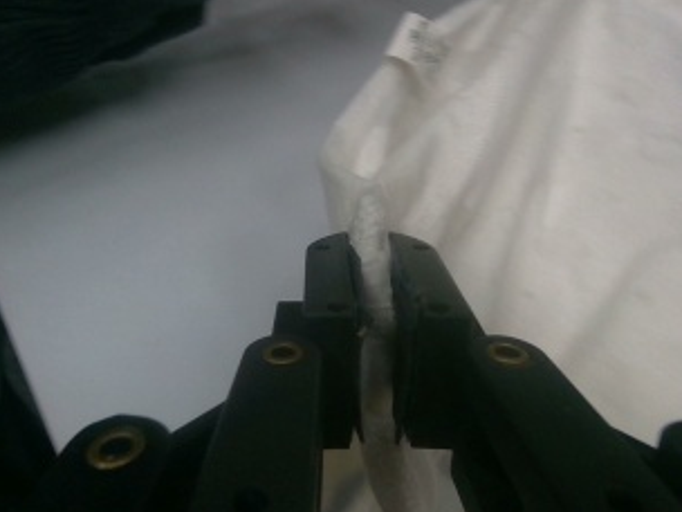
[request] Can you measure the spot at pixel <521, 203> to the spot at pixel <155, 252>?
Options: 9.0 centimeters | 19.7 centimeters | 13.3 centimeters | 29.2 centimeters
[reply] 13.3 centimeters
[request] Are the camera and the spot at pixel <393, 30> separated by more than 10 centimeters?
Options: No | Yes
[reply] Yes
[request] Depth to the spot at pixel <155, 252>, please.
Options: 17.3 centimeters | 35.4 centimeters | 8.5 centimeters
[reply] 17.3 centimeters
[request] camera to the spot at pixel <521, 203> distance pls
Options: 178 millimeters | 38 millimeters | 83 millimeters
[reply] 178 millimeters
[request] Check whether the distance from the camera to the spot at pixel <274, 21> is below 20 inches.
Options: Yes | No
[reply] Yes
